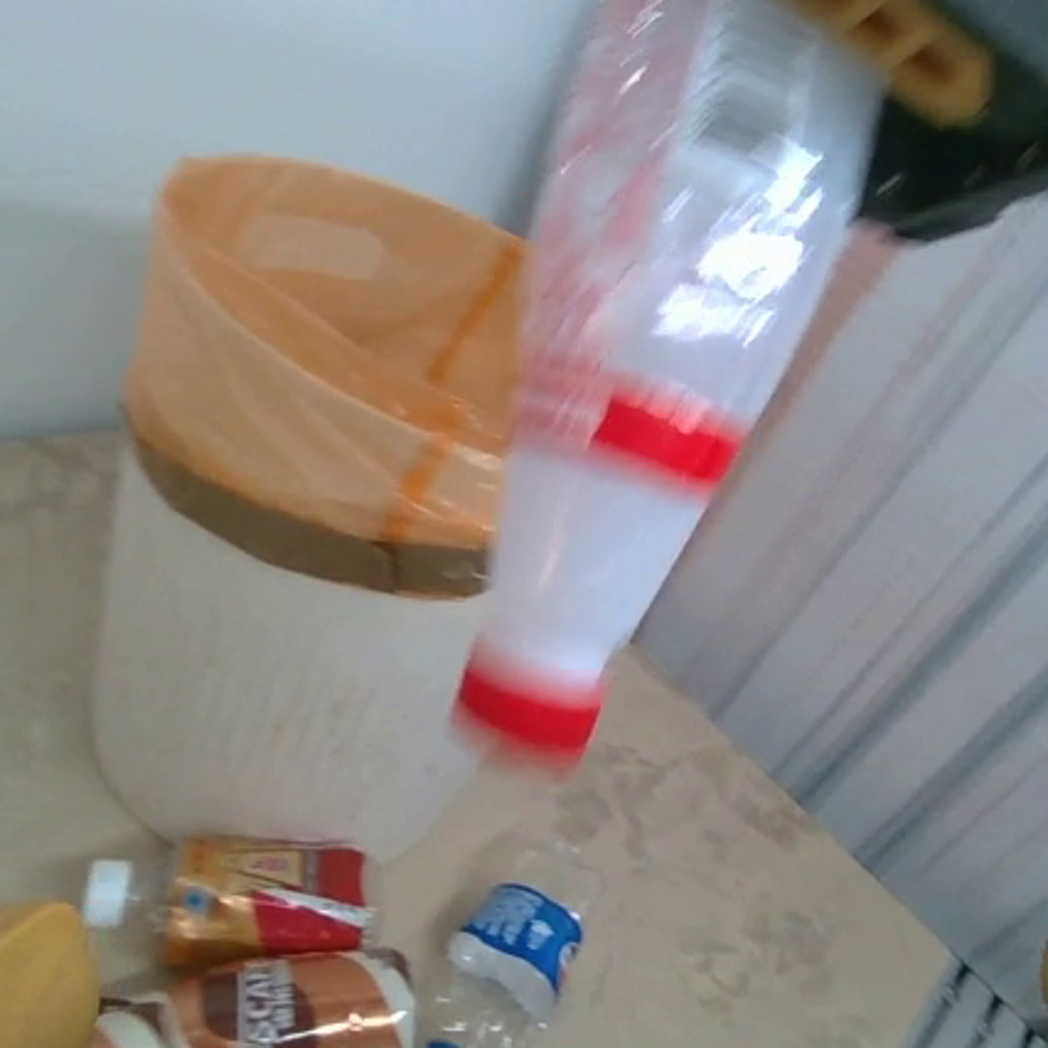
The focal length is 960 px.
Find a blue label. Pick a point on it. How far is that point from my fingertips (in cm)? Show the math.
Where the fingertips would meet: pixel (559, 934), depth ~ 9.4 cm
Blue label: pixel (530, 928), depth ~ 50.8 cm
Ahead = object depth - fingertip depth = 50.8 - 9.4 = 41.4 cm
Right of the fingertips ~ -1.2 cm
Down from the fingertips ~ 14.8 cm
Distance = sqrt(ahead**2 + right**2 + down**2) = sqrt(41.4**2 + (-1.2)**2 + 14.8**2) = 44.0 cm
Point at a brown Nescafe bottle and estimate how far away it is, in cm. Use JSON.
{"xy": [296, 1022], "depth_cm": 40.5}
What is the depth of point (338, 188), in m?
0.500
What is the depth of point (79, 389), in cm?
71.8
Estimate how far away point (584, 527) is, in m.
0.184
